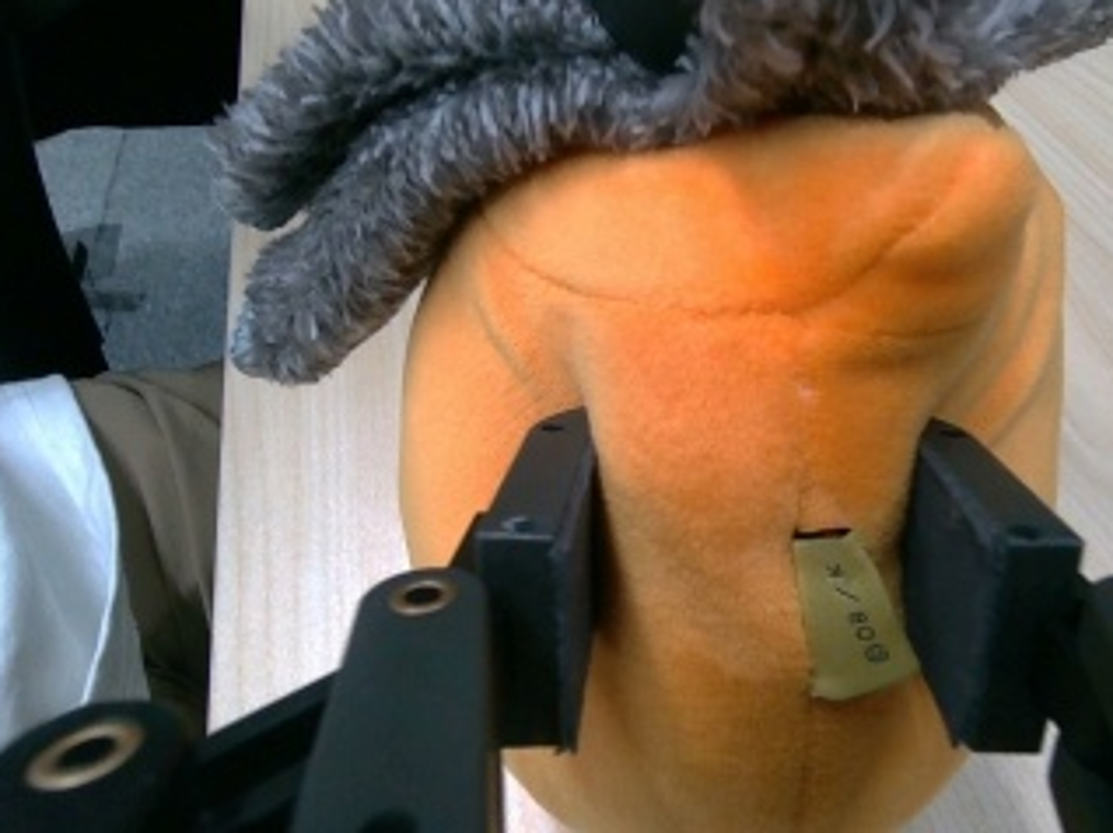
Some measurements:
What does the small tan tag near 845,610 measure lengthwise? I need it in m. 0.017 m end to end.
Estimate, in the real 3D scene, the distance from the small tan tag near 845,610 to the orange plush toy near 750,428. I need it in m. roughly 0.022 m
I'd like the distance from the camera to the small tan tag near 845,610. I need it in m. 0.080 m from the camera.
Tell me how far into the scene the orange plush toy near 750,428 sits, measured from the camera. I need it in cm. Close to 7.6 cm.
